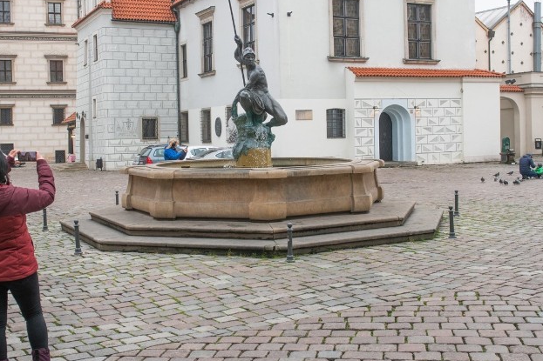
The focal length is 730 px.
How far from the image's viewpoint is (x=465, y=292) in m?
7.70

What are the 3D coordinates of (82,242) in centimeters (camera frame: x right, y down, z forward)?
(-317, 104, 1213)

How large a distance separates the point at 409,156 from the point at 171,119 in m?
13.2

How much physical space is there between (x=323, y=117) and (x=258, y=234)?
67.5 feet

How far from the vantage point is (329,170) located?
11380 mm

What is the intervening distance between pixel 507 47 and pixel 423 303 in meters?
51.9

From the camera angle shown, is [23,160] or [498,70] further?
[498,70]

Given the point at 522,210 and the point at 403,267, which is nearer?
the point at 403,267

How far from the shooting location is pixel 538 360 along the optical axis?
214 inches

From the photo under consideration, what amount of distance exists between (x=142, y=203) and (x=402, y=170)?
18440mm

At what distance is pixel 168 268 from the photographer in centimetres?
947

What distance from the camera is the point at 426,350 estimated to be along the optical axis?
5746 mm

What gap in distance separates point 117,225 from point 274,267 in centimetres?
365

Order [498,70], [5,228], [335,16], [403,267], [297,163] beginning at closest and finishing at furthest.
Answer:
1. [5,228]
2. [403,267]
3. [297,163]
4. [335,16]
5. [498,70]

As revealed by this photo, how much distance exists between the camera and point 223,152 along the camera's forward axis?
2558 cm

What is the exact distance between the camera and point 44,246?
462 inches

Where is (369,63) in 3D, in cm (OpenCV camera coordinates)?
(429, -513, 3190)

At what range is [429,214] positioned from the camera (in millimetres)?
13313

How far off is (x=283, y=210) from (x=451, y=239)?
106 inches

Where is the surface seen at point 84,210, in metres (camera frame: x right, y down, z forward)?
(-4.37, 0.71, 16.88)

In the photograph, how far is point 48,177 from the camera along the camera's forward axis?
17.6 ft

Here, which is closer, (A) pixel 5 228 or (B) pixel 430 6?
(A) pixel 5 228

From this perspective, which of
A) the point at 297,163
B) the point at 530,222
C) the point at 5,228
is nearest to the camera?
the point at 5,228
